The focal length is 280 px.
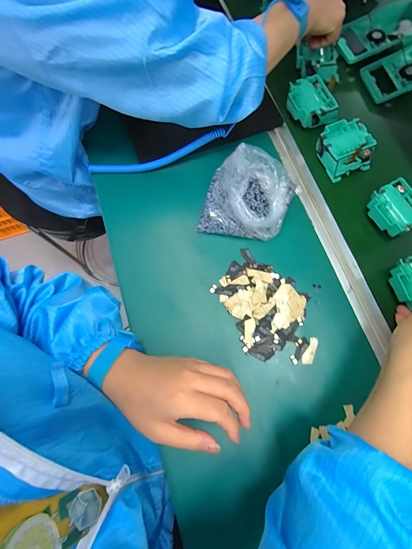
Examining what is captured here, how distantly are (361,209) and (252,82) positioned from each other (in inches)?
10.35

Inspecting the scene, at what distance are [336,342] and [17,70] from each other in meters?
0.509

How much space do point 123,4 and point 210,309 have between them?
1.115ft

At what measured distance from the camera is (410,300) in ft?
1.151

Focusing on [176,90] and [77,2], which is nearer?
[77,2]

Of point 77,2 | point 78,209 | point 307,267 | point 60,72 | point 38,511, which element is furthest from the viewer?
point 78,209

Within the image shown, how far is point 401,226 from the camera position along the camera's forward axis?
379mm

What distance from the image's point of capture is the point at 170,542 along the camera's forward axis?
413 millimetres

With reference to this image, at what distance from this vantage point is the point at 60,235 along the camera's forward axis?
0.727 m

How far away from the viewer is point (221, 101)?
1.082 feet

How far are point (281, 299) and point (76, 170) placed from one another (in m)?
0.376

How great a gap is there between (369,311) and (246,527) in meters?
0.297

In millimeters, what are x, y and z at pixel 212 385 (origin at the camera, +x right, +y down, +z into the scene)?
(8, 110, 280)

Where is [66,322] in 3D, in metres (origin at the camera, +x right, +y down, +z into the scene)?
(-0.153, 0.052, 0.314)

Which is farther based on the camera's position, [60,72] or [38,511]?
[60,72]

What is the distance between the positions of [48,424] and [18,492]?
6.5 cm

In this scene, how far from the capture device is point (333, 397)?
357mm

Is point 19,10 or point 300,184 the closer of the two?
point 19,10

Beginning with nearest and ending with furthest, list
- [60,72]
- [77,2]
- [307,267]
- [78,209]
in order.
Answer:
[77,2], [60,72], [307,267], [78,209]

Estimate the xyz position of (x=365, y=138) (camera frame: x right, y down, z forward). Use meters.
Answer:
(0.252, -0.214, 0.416)

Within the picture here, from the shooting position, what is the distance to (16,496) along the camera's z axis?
188 mm

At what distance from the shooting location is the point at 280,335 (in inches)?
14.62

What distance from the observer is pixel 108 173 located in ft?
1.456
